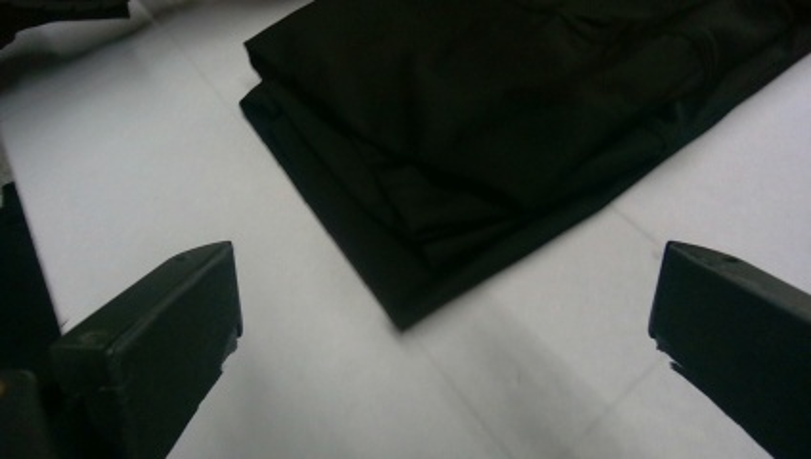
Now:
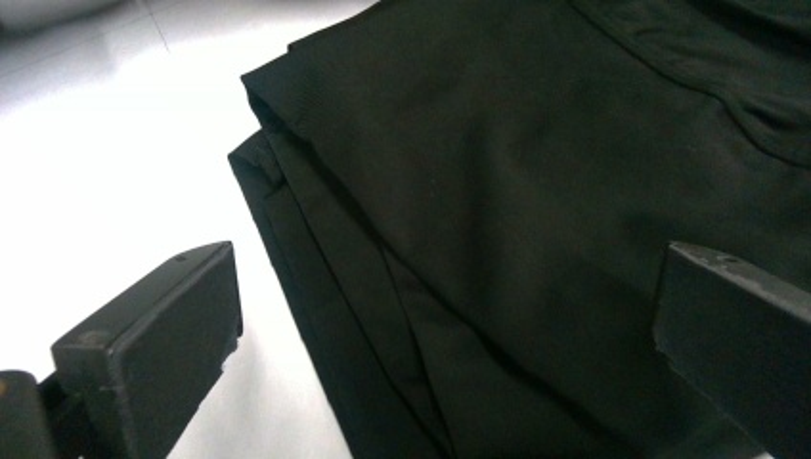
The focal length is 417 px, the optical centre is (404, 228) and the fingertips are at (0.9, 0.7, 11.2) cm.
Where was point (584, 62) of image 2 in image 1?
[473, 8]
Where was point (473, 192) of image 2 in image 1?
[407, 93]
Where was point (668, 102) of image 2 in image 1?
[528, 22]
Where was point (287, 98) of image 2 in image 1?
[276, 51]
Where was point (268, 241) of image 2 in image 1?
[276, 153]
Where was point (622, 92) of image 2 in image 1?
[498, 22]
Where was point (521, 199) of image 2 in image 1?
[438, 92]
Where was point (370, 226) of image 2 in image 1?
[342, 127]
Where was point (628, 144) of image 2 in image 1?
[504, 51]
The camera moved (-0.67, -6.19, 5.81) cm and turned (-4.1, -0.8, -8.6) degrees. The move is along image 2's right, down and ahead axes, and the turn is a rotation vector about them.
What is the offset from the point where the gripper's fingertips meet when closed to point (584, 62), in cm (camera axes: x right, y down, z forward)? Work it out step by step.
In image 1: (473, 8)
Lens distortion: small
Without the rotation = (473, 8) rotated by (4.1, 0.8, 8.6) degrees = (518, -18)
Disparity in y = -18 - 62 = -80 px
Pixels from centre = -18 - 228 = -246 px
Depth = (focal length · move down - pixels from centre · move ahead) / disparity = (417 · (-6.19) - (-246) · 5.81) / (-80) = (-2581.23 - (-1429.26)) / (-80) = -1151.97 / (-80) = 14.4 cm
Right of the camera = (x - centre x) · depth / focal length = (584 - 404) · 14.4 / 417 = 6.2 cm
Down from the camera = (y - centre y) · depth / focal length = (62 - 228) · 14.4 / 417 = -5.7 cm
Offset = (right, down, depth) - fingertips = (6.2, -5.7, 14.4) - (0.9, 0.7, 11.2) = (5.3, -6.4, 3.2) cm
Is that point where the fingertips would close? no
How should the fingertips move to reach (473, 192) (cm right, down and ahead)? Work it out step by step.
In image 1: (407, 93)
Lens distortion: small
Without the rotation = (407, 93) rotated by (4.1, 0.8, 8.6) degrees = (436, 62)
Disparity in y = 62 - 192 = -130 px
Pixels from centre = 62 - 228 = -166 px
Depth = (focal length · move down - pixels from centre · move ahead) / disparity = (417 · (-6.19) - (-166) · 5.81) / (-130) = (-2581.23 - (-964.46)) / (-130) = -1616.77 / (-130) = 12.4 cm
Right of the camera = (x - centre x) · depth / focal length = (473 - 404) · 12.4 / 417 = 2.1 cm
Down from the camera = (y - centre y) · depth / focal length = (192 - 228) · 12.4 / 417 = -1.1 cm
Offset = (right, down, depth) - fingertips = (2.1, -1.1, 12.4) - (0.9, 0.7, 11.2) = (1.2, -1.8, 1.2) cm
Is that point where the fingertips would close? no
